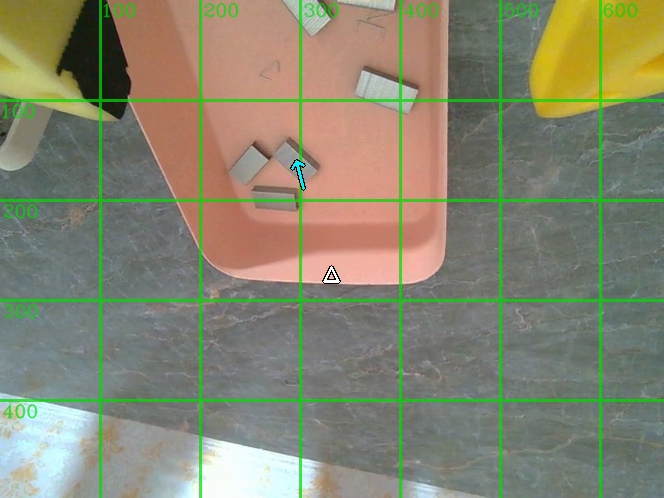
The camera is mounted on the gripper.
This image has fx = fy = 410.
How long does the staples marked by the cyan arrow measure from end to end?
23 millimetres.
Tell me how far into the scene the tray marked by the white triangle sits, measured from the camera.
223 millimetres.
